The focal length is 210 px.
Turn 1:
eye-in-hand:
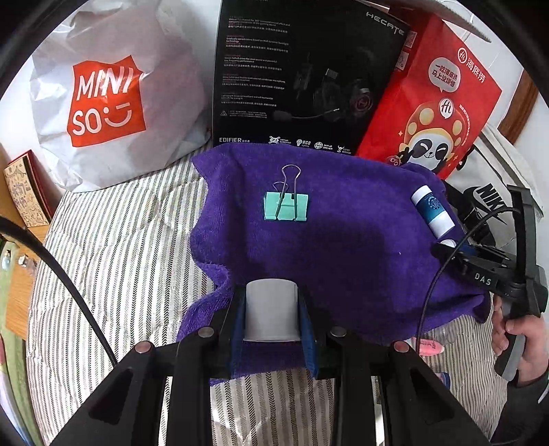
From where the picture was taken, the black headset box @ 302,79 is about 7.3 inches away.
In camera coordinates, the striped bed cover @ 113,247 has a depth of 6.6 inches.
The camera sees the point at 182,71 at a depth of 5.4 inches.
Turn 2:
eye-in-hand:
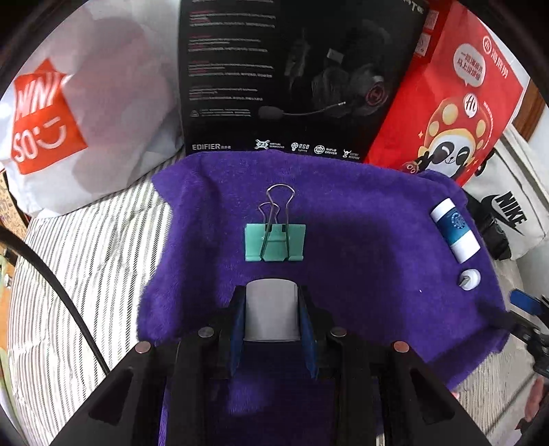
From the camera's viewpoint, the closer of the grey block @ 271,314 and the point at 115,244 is the grey block @ 271,314.
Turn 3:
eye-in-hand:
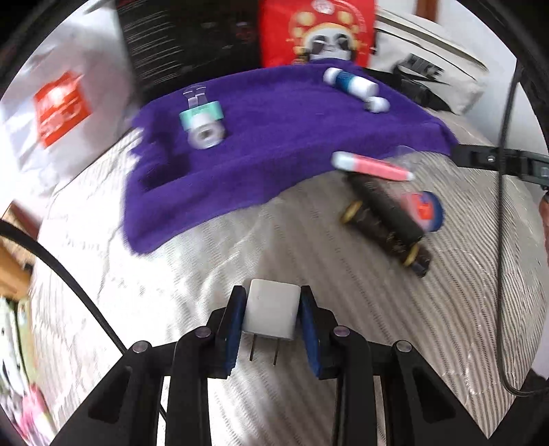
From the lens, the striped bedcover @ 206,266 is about 5.5 inches away.
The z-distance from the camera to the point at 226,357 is 2.6 inches.
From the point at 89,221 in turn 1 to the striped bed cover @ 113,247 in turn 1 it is 2.3 inches.
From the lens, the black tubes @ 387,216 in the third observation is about 5.2 inches away.
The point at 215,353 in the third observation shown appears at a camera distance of 2.7 inches.
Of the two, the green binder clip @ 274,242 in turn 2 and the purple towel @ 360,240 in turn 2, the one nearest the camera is the green binder clip.
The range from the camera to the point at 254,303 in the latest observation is 4.0 inches.
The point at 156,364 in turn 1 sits 2.4 inches from the camera.
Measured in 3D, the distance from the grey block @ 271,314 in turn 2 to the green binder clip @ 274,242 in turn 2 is 2.3 inches.
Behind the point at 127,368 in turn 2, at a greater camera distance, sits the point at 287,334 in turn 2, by 1.6 inches.
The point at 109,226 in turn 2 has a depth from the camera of 5.9 inches.
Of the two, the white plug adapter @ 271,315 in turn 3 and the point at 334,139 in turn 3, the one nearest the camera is the white plug adapter @ 271,315 in turn 3.
